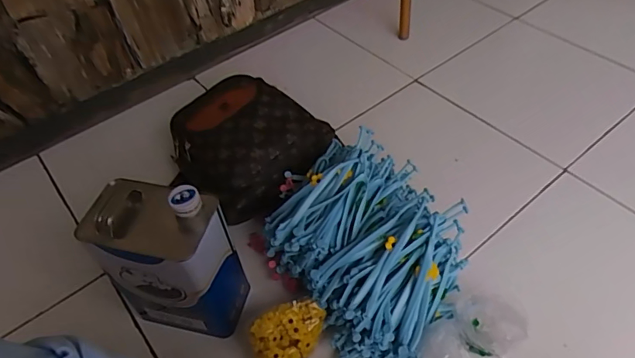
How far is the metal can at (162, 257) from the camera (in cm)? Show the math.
Endpoints: (75, 236), (230, 237)
Physical span ≈ 22.4 cm
Span in pixels = √((230 − 75)² + (237 − 236)²) = 155 px
Focal length ≈ 460 px
Depth = focal length × physical span ÷ span in pixels = 460 × 22.4 ÷ 155 = 66.5 cm
